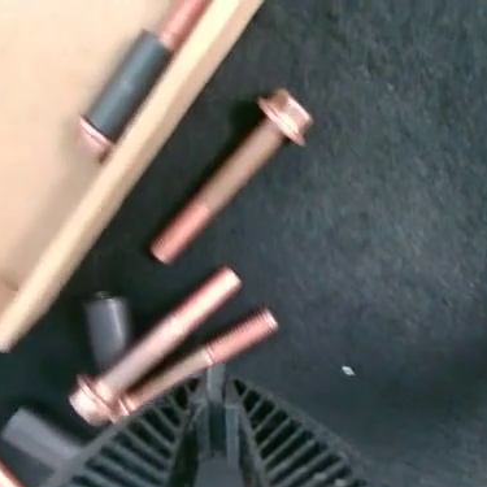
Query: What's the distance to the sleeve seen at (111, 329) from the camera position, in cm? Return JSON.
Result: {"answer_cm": 21.8}
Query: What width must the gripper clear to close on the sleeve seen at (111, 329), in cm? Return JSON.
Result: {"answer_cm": 1.6}
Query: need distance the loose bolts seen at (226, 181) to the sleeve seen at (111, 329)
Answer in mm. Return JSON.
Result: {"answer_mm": 70}
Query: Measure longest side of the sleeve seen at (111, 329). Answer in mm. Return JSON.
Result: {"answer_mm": 26}
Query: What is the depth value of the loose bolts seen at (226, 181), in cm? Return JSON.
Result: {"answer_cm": 20.2}
